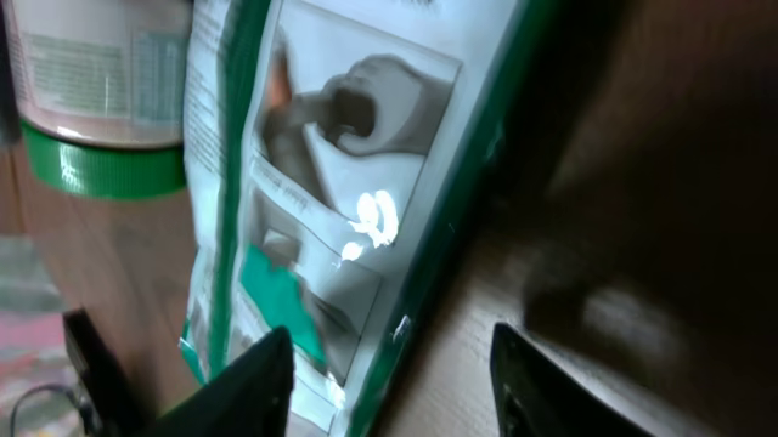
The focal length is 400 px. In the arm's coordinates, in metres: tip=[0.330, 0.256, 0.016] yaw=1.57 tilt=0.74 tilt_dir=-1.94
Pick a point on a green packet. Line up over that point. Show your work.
Green packet: at (349, 92)
Going straight down, the gripper lands at: (397, 352)
Gap right in the image ≈ -0.005 m
Gap up in the image ≈ 0.062 m
Image right, in the arm's axes = (cos(yaw), sin(yaw)) = (cos(1.57), sin(1.57)) = (0.001, 1.000)
Image up, in the arm's axes = (-sin(yaw), cos(yaw)) = (-1.000, 0.001)
Move = gap right · image right + gap up · image up = -0.005 · (0.001, 1.000) + 0.062 · (-1.000, 0.001) = (-0.062, -0.005) m
Goal = tip + move = (0.330, 0.256) + (-0.062, -0.005) = (0.268, 0.251) m
Length of the move = √((-0.062)² + (-0.005)²) = 0.062 m
Lined up before moving (within 0.02 m)? 0.062 ≥ 0.02, so no
